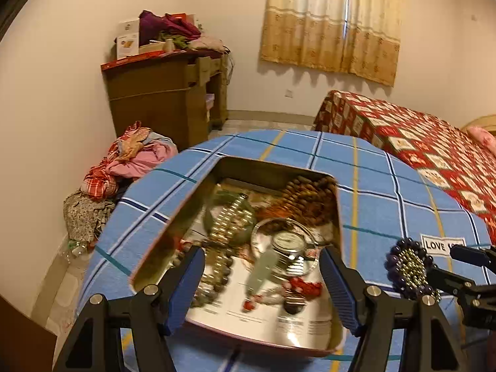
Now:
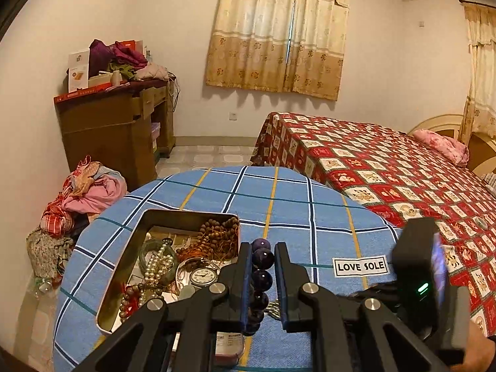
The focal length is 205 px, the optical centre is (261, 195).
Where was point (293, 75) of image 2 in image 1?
[350, 56]
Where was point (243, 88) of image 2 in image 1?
[299, 65]
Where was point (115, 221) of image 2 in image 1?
[177, 173]
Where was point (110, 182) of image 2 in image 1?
[160, 147]
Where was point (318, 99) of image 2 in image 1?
[374, 83]
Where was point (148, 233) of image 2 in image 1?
[219, 185]
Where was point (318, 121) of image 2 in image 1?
[380, 103]
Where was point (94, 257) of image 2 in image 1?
[146, 210]
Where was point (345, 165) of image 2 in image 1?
[414, 147]
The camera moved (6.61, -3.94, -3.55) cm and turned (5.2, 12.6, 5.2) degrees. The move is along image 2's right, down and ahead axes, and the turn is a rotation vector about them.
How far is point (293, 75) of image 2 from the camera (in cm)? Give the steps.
Match in image 1: (350, 56)
Lens distortion: too large to triangulate
Depth ≈ 186.6 cm
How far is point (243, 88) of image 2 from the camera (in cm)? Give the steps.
Match in image 1: (299, 65)
Lens distortion: too large to triangulate
Depth ≈ 188.6 cm
